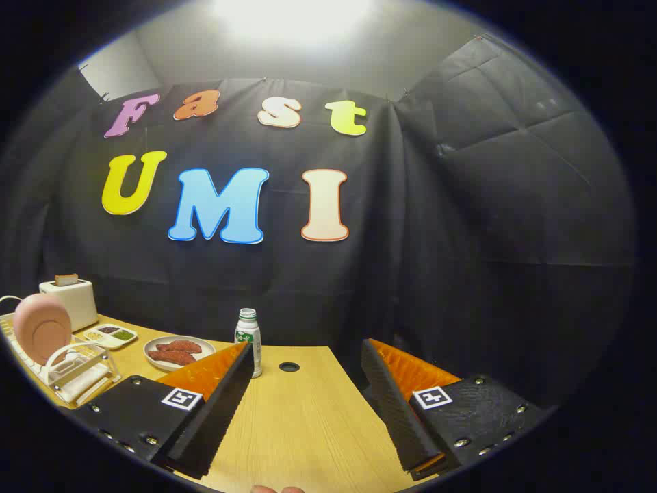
**what is distance of the surface at (x=211, y=194) to the camera
a) 18.1 inches
b) 7.8 inches
c) 11.9 inches
d) 27.5 inches**
d

**is the surface at (x=258, y=415) behind the surface at (x=434, y=242) depth-wise
a) Yes
b) No**
b

**With the surface at (x=235, y=268) as zero, what's the depth of the surface at (x=382, y=277)?
a) 5.2 inches
b) 10.7 inches**
a

**Can you tell how far the surface at (x=313, y=150) is from the camera?
a) 32.4 inches
b) 48.9 inches**
a

**Taking depth into account, what's the distance between the surface at (x=313, y=150) and the surface at (x=258, y=415)?
a) 60.7 inches
b) 37.7 inches**
b

